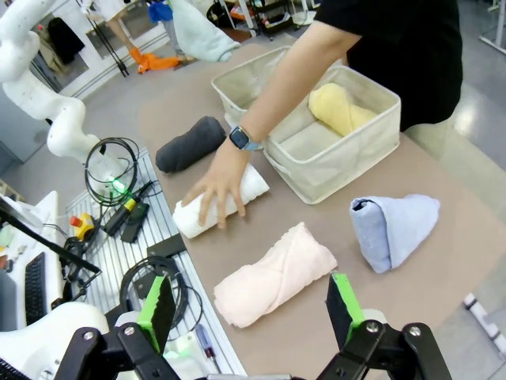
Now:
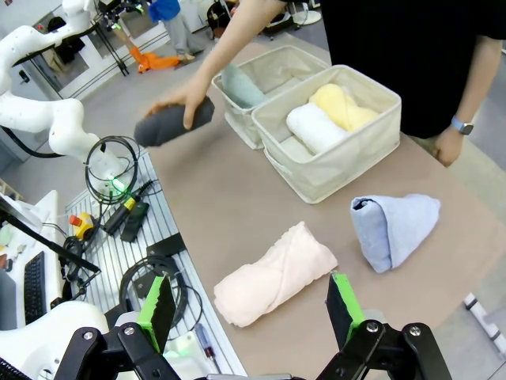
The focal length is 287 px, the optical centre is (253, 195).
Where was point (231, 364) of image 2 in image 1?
[231, 364]
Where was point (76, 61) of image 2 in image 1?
[76, 62]
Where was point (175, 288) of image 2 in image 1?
[176, 289]
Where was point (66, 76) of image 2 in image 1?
[66, 77]
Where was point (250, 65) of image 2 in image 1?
[250, 66]
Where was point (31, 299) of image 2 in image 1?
[31, 300]
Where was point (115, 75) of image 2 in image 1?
[115, 76]
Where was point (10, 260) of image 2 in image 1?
[11, 261]
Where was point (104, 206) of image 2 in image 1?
[104, 207]
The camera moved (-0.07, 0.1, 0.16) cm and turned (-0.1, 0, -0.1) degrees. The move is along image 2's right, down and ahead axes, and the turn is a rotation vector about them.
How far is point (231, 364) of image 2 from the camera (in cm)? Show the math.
Match in image 1: (231, 364)
Lens distortion: too large to triangulate
Estimated depth ≈ 59.5 cm
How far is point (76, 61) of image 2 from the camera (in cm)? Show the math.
Match in image 1: (76, 62)
Lens distortion: too large to triangulate
Estimated depth ≈ 332.5 cm
